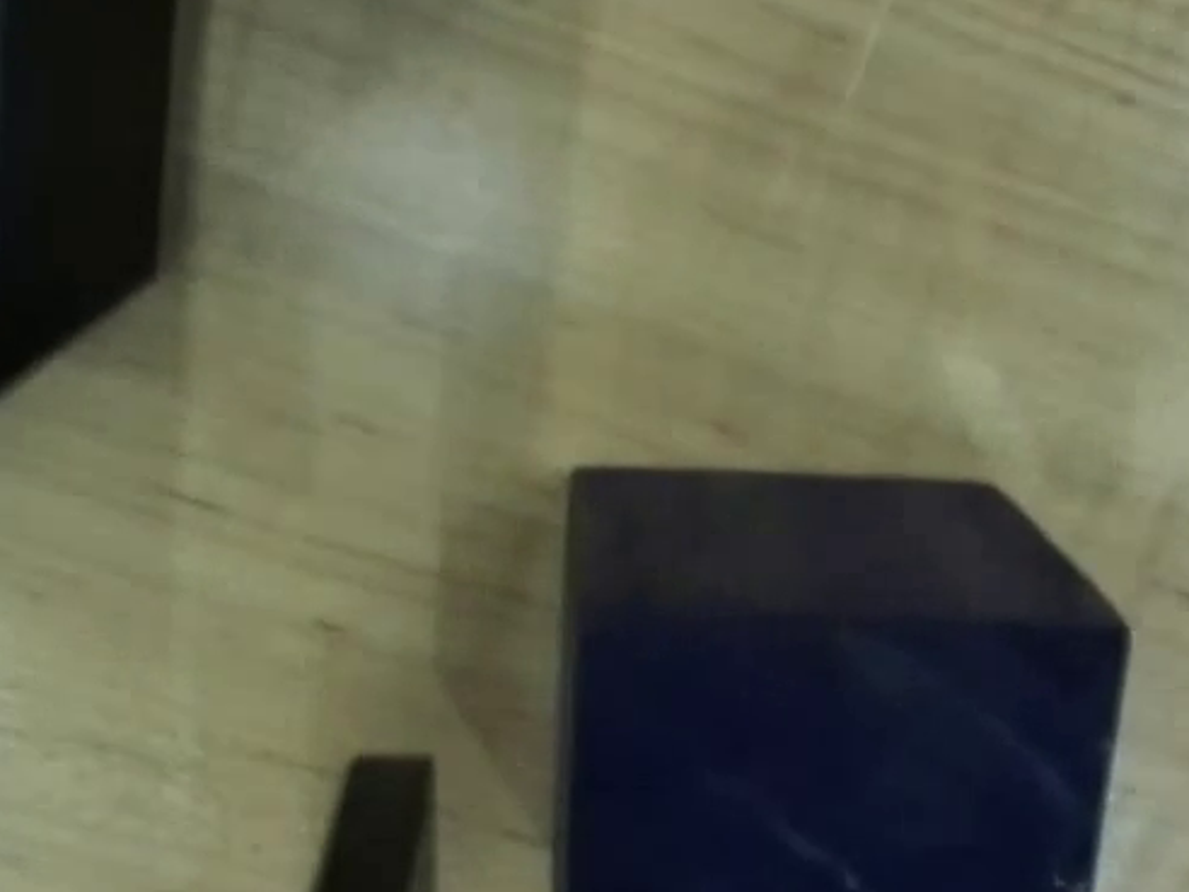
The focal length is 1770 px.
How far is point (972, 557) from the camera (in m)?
0.175
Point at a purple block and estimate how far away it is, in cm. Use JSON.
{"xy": [837, 864], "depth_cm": 16.2}
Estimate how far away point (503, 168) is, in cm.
19.2
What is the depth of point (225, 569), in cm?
20.8
